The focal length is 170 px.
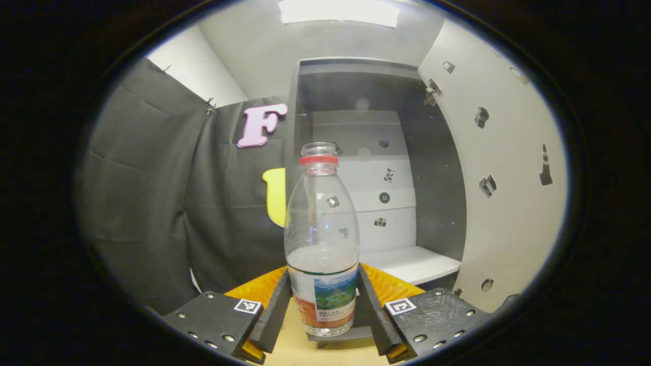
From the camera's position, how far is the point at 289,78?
6.238 ft

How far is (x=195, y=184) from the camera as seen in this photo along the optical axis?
0.71m

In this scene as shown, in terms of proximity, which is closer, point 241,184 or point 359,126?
point 359,126

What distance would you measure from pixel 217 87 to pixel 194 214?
1.86 m

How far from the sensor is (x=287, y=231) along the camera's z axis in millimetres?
109

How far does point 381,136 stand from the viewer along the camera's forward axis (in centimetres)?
60.0

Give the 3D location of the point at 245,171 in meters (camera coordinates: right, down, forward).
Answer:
(-0.401, -0.080, 0.759)

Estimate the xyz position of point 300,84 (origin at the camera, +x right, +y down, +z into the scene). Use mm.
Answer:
(-63, -307, 354)

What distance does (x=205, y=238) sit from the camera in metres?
0.65

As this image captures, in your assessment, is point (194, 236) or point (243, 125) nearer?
point (194, 236)

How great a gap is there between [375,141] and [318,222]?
0.58 meters

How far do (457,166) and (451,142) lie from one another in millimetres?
72

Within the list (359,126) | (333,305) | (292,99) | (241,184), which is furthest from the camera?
(241,184)

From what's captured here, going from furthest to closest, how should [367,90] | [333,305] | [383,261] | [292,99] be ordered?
[367,90]
[383,261]
[292,99]
[333,305]

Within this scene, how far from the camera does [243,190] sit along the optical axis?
725mm

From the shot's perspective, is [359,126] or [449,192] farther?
[359,126]

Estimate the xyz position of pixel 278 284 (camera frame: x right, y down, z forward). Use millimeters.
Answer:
(-33, 84, 95)

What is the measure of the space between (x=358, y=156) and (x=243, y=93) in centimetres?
269.1

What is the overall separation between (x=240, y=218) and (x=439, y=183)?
2.656 feet

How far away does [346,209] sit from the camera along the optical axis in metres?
0.11

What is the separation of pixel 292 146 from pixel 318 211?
0.21 m

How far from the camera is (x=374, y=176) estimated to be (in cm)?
55.9

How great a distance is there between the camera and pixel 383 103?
1.839ft
